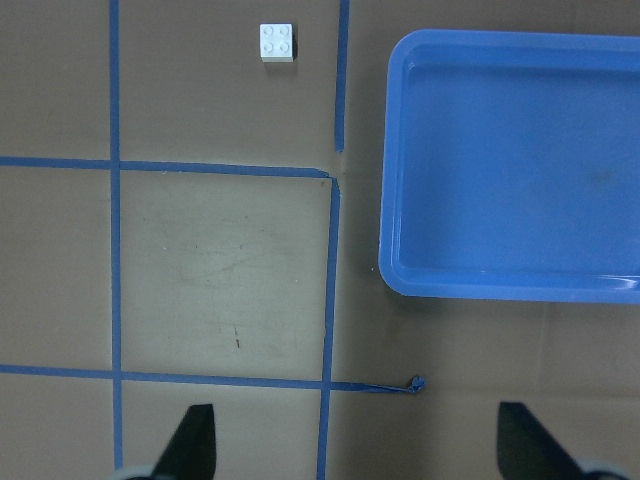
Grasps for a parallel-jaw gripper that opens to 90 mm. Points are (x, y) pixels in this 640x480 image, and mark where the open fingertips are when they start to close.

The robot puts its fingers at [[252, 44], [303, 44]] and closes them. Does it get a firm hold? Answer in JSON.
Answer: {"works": true}

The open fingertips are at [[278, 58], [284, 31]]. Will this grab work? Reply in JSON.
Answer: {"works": false, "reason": "too_narrow"}

